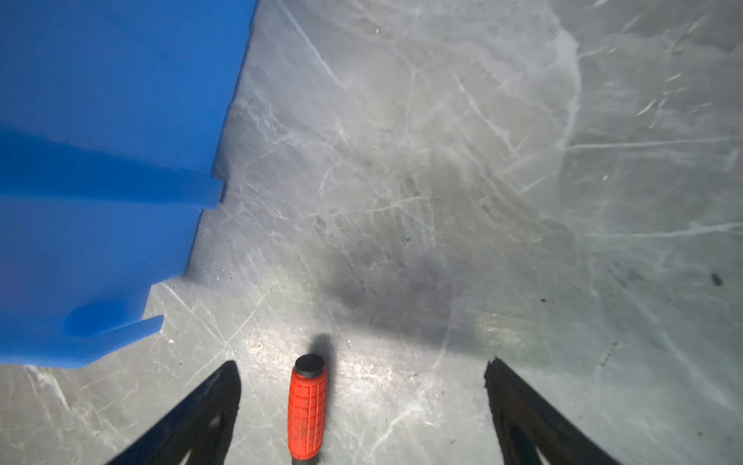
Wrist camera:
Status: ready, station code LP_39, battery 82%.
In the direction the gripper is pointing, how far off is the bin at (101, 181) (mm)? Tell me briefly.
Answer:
About 20 millimeters.
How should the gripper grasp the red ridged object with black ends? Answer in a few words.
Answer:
Across its narrow sides
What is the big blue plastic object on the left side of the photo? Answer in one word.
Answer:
Bin
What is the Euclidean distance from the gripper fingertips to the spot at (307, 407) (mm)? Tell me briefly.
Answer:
My estimate: 48 millimeters.
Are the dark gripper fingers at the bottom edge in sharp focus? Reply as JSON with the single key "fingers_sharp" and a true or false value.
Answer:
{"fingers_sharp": false}
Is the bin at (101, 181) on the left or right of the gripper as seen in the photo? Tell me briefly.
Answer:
It's left for the bin at (101, 181).
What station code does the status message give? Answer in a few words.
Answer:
LP_39
